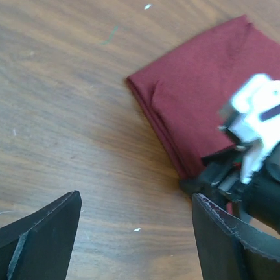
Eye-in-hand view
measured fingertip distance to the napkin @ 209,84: 26.4 centimeters.
